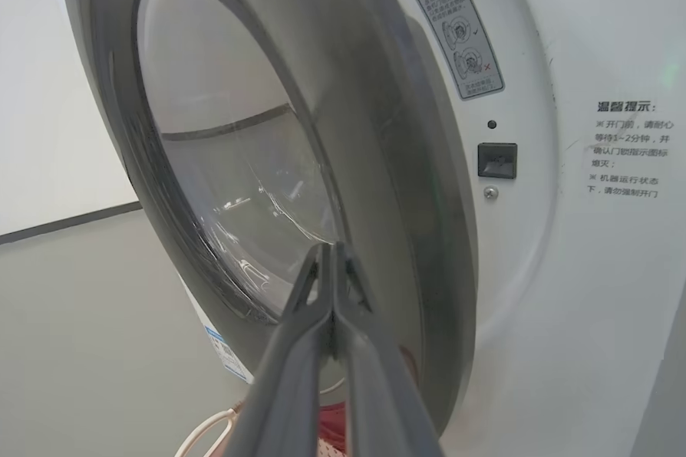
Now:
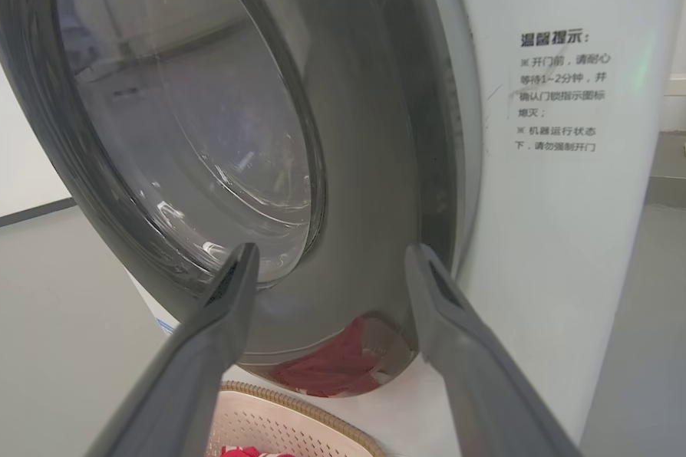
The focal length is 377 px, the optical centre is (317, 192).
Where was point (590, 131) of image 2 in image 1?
[653, 181]
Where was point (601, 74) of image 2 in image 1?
[665, 137]
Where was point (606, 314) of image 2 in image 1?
[662, 334]
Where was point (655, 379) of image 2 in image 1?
out of view
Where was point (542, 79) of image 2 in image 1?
[614, 137]
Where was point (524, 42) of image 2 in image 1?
[600, 108]
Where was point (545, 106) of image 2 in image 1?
[616, 159]
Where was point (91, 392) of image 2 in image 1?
[140, 394]
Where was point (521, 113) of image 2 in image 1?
[594, 163]
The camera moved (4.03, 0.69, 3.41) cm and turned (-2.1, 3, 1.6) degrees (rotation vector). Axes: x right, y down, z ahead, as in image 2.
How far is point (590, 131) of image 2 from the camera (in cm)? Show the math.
In image 1: (653, 181)
Lens distortion: too large to triangulate
Estimated depth ≈ 13.2 cm
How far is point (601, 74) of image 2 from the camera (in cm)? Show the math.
In image 1: (665, 137)
Lens distortion: too large to triangulate
Estimated depth ≈ 12.2 cm
